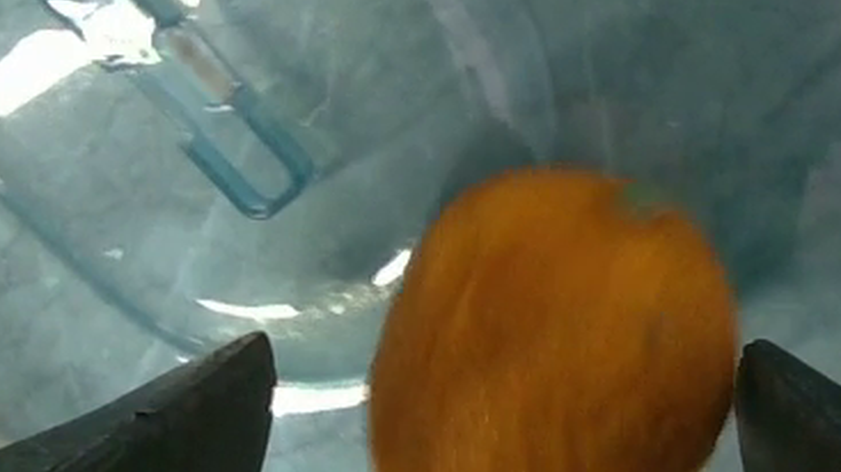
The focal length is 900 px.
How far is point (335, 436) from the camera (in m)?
0.183
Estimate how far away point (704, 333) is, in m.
0.124
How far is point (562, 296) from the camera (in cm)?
12.1
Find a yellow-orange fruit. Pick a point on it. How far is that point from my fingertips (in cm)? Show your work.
Where the fingertips would meet: at (499, 364), depth ≈ 14.9 cm
Yellow-orange fruit: at (555, 358), depth ≈ 12.1 cm
Ahead = object depth - fingertip depth = 12.1 - 14.9 = -2.8 cm
Right of the fingertips ≈ 0.9 cm
Down from the fingertips ≈ -0.4 cm
Straight-line distance = sqrt(ahead^2 + right^2 + down^2) = sqrt((-2.8)^2 + 0.9^2 + (-0.4)^2) = 3.0 cm
